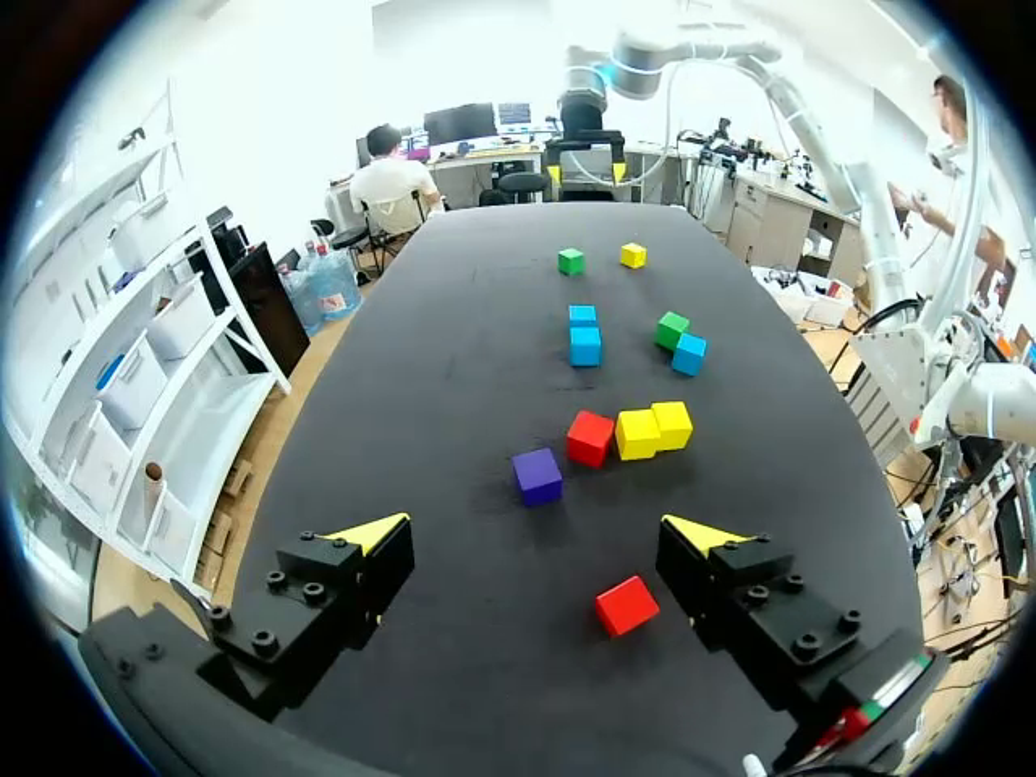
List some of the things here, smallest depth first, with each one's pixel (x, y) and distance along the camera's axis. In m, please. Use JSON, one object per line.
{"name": "red cube", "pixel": [630, 604], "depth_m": 0.176}
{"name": "purple cube", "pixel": [538, 475], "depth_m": 0.245}
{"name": "red cube", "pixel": [588, 439], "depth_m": 0.263}
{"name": "yellow cube", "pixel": [636, 431], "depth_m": 0.265}
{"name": "yellow cube", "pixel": [674, 421], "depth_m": 0.269}
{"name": "blue cube", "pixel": [690, 352], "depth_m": 0.327}
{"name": "blue cube", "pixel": [585, 342], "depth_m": 0.344}
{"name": "green cube", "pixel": [670, 326], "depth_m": 0.357}
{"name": "blue cube", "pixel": [580, 314], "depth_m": 0.377}
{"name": "green cube", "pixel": [570, 261], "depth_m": 0.487}
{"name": "yellow cube", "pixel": [633, 256], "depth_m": 0.499}
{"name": "black office chair", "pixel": [520, 186], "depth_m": 1.842}
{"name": "computer monitor", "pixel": [470, 120], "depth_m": 2.114}
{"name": "computer monitor", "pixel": [512, 112], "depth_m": 2.115}

